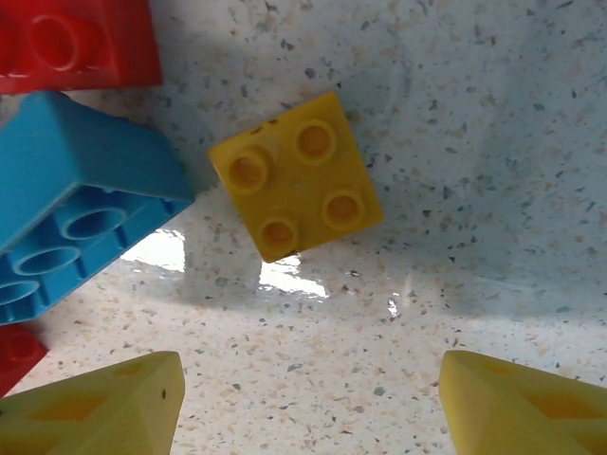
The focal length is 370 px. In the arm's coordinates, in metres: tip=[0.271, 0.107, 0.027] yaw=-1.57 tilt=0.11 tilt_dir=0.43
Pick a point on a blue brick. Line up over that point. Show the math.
Blue brick: pixel (81, 204)
Going straight down, the gripper lands at: (312, 323)
Gap right in the picture ≈ -0.044 m
Gap up in the picture ≈ 0.045 m
Picture right, in the arm's axes = (cos(yaw), sin(yaw)) = (cos(-1.57), sin(-1.57)) = (0.001, -1.000)
Picture up, in the arm's axes = (-sin(yaw), cos(yaw)) = (1.000, 0.001)
Move = gap right × picture right + gap up × picture up = -0.044 × (0.001, -1.000) + 0.045 × (1.000, 0.001) = (0.045, 0.044) m
Goal = tip + move = (0.271, 0.107) + (0.045, 0.044) = (0.316, 0.151) m
Length of the move = √(0.045² + 0.044²) = 0.063 m
Lined up before the move (within 0.02 m)? 0.063 ≥ 0.02, so no
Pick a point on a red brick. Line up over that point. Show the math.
Red brick: pixel (71, 43)
Going straight down, the gripper lands at: (312, 323)
Gap right in the picture ≈ -0.043 m
Gap up in the picture ≈ 0.074 m
Picture right, in the arm's axes = (cos(yaw), sin(yaw)) = (cos(-1.57), sin(-1.57)) = (0.001, -1.000)
Picture up, in the arm's axes = (-sin(yaw), cos(yaw)) = (1.000, 0.001)
Move = gap right × picture right + gap up × picture up = -0.043 × (0.001, -1.000) + 0.074 × (1.000, 0.001) = (0.074, 0.043) m
Goal = tip + move = (0.271, 0.107) + (0.074, 0.043) = (0.345, 0.150) m
Length of the move = √(0.074² + 0.043²) = 0.086 m
Lined up before the move (within 0.02 m)? 0.086 ≥ 0.02, so no
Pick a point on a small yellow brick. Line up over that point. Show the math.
Small yellow brick: pixel (296, 190)
Going straight down, the gripper lands at: (312, 323)
Gap right in the picture ≈ -0.003 m
Gap up in the picture ≈ 0.044 m
Picture right, in the arm's axes = (cos(yaw), sin(yaw)) = (cos(-1.57), sin(-1.57)) = (0.001, -1.000)
Picture up, in the arm's axes = (-sin(yaw), cos(yaw)) = (1.000, 0.001)
Move = gap right × picture right + gap up × picture up = -0.003 × (0.001, -1.000) + 0.044 × (1.000, 0.001) = (0.044, 0.003) m
Goal = tip + move = (0.271, 0.107) + (0.044, 0.003) = (0.315, 0.110) m
Length of the move = √(0.044² + 0.003²) = 0.044 m
Lined up before the move (within 0.02 m)? 0.044 ≥ 0.02, so no
